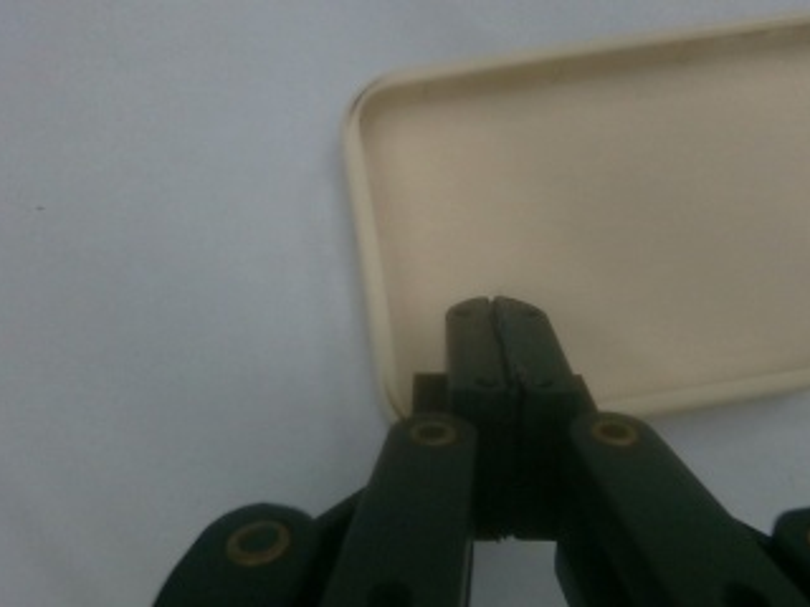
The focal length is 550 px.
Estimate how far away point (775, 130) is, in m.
0.131
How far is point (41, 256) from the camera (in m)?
0.123
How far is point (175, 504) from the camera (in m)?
0.115
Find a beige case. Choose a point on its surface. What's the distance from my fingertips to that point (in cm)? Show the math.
Where the fingertips would meet: at (483, 335), depth ≈ 11.2 cm
Beige case: at (684, 185), depth ≈ 12.9 cm
Forward = object depth - fingertip depth = 12.9 - 11.2 = 1.7 cm
Right of the fingertips ≈ 4.9 cm
Down from the fingertips ≈ -3.4 cm
Total distance = √(forward² + right² + down²) = √(1.7² + 4.9² + (-3.4)²) = 6.2 cm
